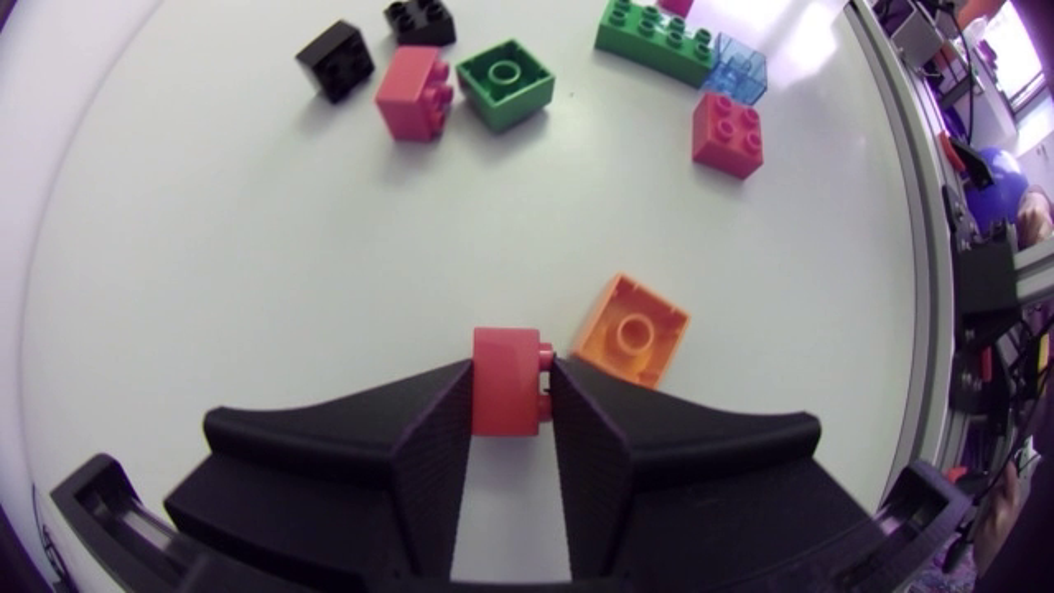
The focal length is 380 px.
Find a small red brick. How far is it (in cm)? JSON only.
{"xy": [506, 371], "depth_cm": 12.0}
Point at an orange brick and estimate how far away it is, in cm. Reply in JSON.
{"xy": [629, 331], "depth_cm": 12.4}
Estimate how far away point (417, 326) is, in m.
0.141
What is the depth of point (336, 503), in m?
0.038
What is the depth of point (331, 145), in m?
0.162
